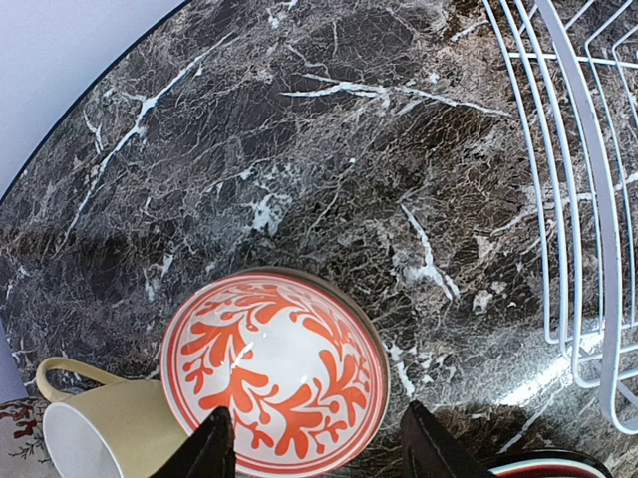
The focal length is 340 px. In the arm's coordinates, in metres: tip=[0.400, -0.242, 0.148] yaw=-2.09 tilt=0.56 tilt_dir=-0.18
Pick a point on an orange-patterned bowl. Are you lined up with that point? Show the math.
Orange-patterned bowl: pixel (274, 373)
Where the gripper would land: (349, 358)
Offset right in the picture ≈ -0.049 m
Offset up in the picture ≈ -0.017 m
Picture right, in the arm's axes = (cos(yaw), sin(yaw)) = (cos(-2.09), sin(-2.09)) = (-0.496, -0.868)
Picture up, in the arm's axes = (-sin(yaw), cos(yaw)) = (0.868, -0.496)
Move = offset right · picture right + offset up · picture up = -0.049 · (-0.496, -0.868) + (-0.017) · (0.868, -0.496) = (0.010, 0.051) m
Goal = tip + move = (0.400, -0.242) + (0.010, 0.051) = (0.410, -0.191) m
Distance to move = √(0.010² + 0.051²) = 0.052 m
Lined up (within 0.02 m)? 0.052 ≥ 0.02, so no
